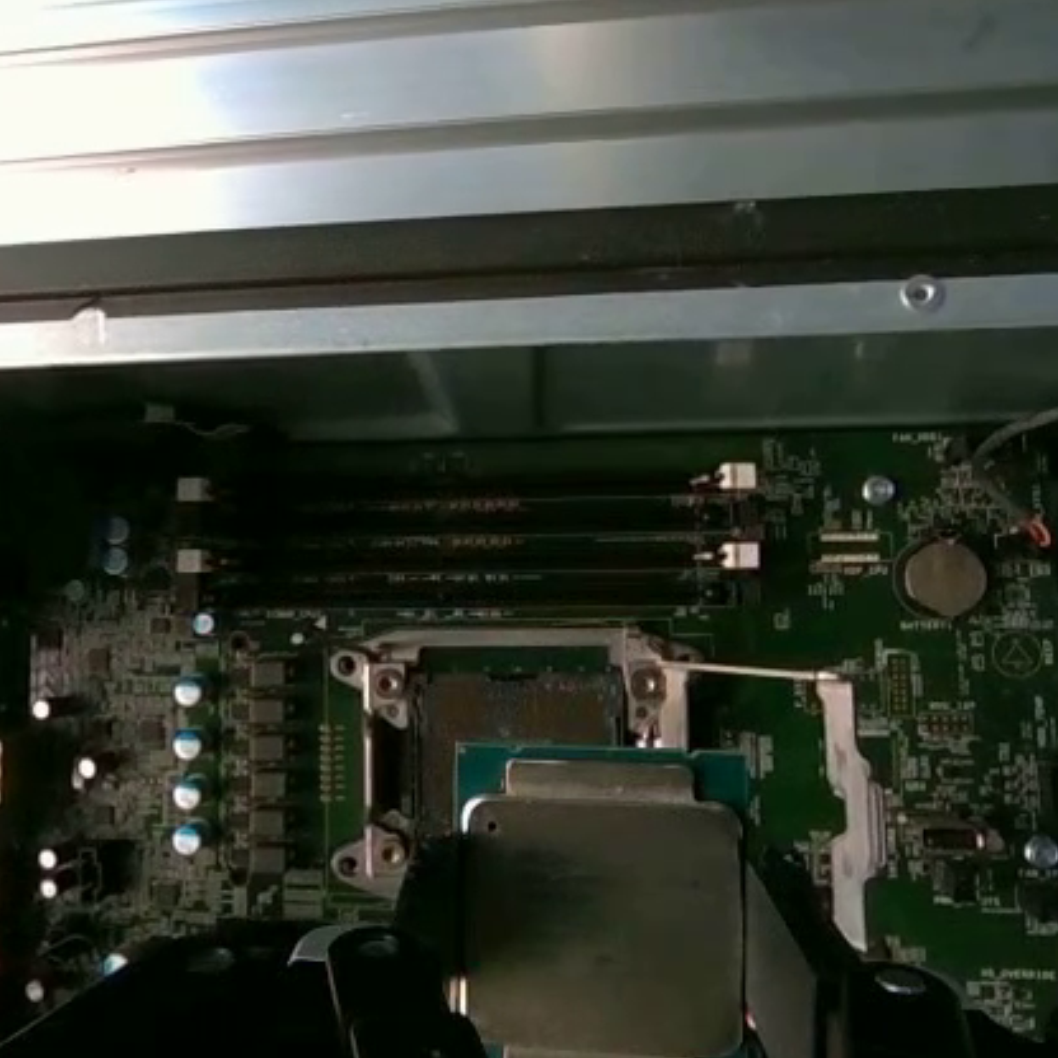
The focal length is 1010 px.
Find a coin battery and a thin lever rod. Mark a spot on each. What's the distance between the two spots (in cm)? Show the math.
Coin battery: at (947, 578), depth ~ 25.9 cm
Thin lever rod: at (743, 672), depth ~ 26.9 cm
Offset across the image ~ 5.6 cm
Depth offset = 26.9 - 25.9 = 1.0 cm
Total distance = sqrt(offset across the image**2 + depth offset**2) = sqrt(5.6**2 + 1.0**2) = 5.7 cm
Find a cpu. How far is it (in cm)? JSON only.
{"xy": [604, 893], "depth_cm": 14.5}
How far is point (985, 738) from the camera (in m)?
0.260
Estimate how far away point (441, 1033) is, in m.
0.090
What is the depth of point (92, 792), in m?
0.293
